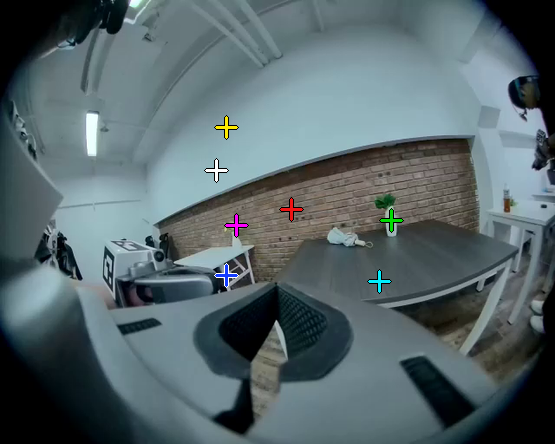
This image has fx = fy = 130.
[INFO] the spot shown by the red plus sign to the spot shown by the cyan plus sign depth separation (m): 0.87
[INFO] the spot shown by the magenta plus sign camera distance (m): 1.41
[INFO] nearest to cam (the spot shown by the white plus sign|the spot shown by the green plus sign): spot shown by the green plus sign
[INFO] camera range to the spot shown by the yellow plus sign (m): 1.30
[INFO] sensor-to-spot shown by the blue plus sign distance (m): 1.15
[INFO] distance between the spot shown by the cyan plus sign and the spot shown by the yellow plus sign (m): 1.87
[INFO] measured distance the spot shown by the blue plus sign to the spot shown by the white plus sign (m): 1.17
